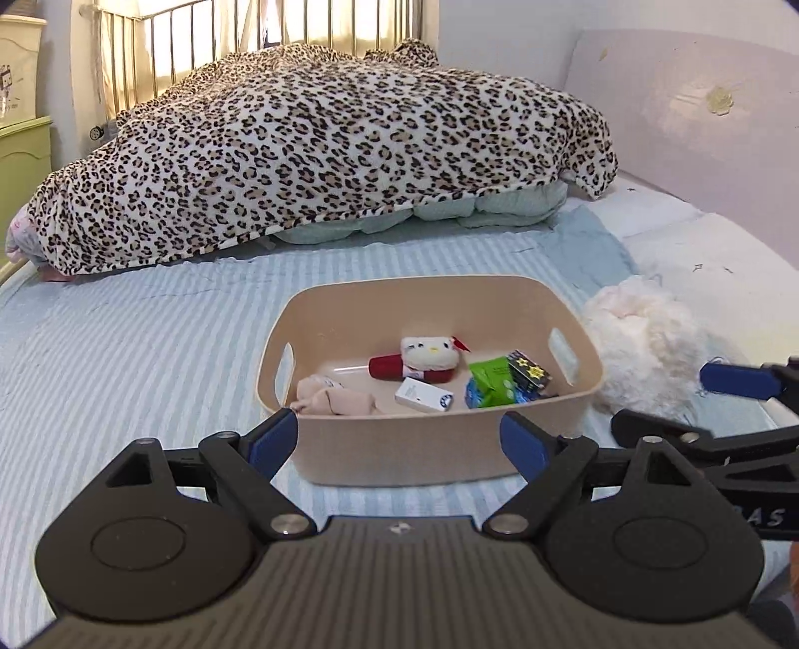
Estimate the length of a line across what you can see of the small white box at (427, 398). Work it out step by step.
Physical span ≈ 6.2 cm
Opposite edges: (398, 388), (450, 406)
Span in the image = √((450 − 398)² + (406 − 388)²) = 55 px
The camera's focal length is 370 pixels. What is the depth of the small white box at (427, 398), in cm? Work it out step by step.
Depth = focal length × physical span / span in the image = 370 × 6.2 / 55 = 41.7 cm
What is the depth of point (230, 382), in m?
0.428
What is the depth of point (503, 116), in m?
0.656
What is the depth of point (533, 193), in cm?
75.4
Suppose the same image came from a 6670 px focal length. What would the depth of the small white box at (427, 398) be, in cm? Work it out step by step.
Depth = focal length × physical span / span in the image = 6670 × 6.2 / 55 = 751.9 cm
